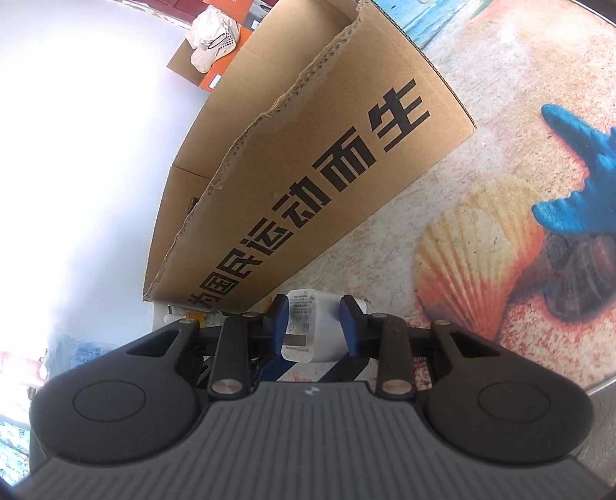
Query: How far is the surface at column 216, row 317 from the surface at column 191, row 43? (in centimeters) Format: JSON
Result: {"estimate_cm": 157.1}
Query: Tell me the distance from the viewpoint to the surface at column 482, row 40. (in centimeters) Format: JSON
Result: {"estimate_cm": 15.9}
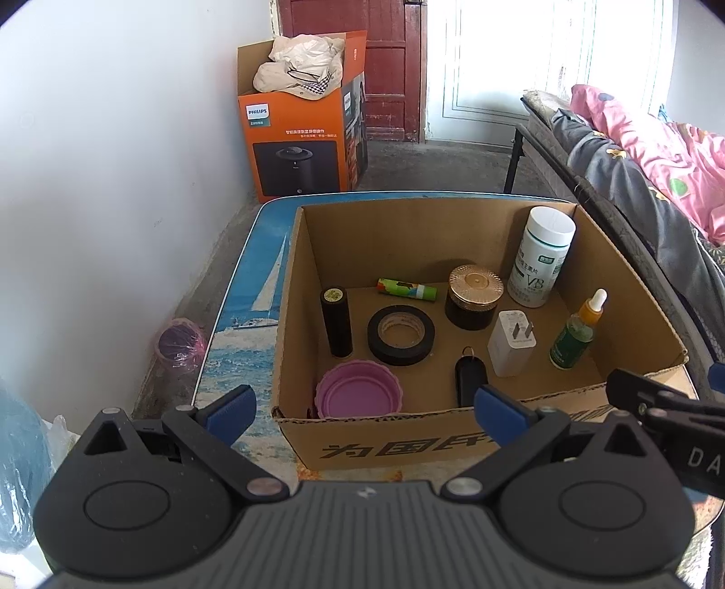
Query: How far is the surface at column 216, row 45 from the surface at column 502, row 254? (in centimeters) Format: JSON
Result: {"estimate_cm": 138.4}
Query: Tell me the distance from the viewpoint to the surface at column 142, row 330. (in centimeters) Format: JSON
Result: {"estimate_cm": 85.2}
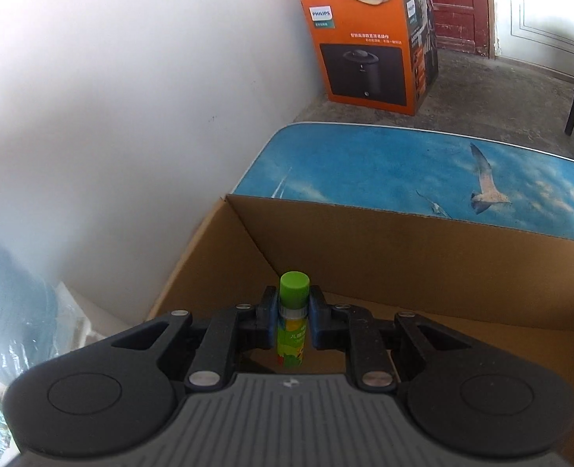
Query: How far is the surface at column 294, row 245 from the surface at column 283, row 143? (in centimeters) Format: JSON
Result: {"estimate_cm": 23.7}
Query: Tell me the distance from the viewpoint to the surface at column 285, row 54. (in centimeters) Format: JSON
Result: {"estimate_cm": 106.0}
